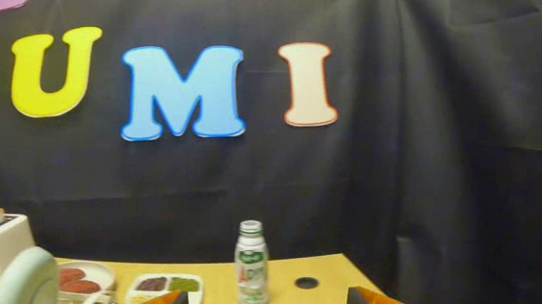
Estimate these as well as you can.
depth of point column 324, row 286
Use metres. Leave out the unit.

0.629

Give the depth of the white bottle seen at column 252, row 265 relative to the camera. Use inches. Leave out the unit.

20.6

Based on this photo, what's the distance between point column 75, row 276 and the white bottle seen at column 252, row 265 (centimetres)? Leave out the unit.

43.8

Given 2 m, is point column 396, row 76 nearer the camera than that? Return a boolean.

true

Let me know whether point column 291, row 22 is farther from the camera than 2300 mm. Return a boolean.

false

